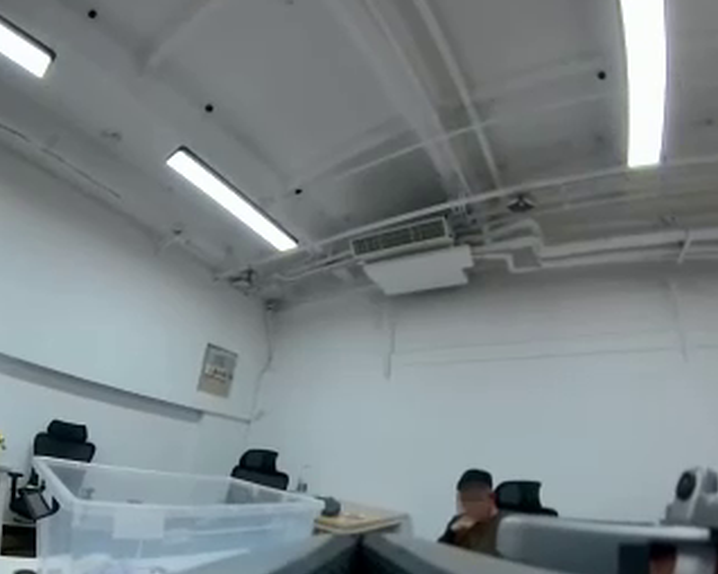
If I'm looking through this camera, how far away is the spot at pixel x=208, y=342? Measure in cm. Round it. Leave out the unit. 367
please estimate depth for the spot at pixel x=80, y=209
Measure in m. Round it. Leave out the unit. 2.73
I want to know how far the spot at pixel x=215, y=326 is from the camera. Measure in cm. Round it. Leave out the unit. 379
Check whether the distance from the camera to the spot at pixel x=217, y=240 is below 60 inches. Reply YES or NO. NO
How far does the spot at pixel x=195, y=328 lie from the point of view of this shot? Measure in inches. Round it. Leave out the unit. 140
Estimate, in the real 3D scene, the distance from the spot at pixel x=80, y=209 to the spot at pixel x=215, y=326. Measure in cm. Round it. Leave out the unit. 189
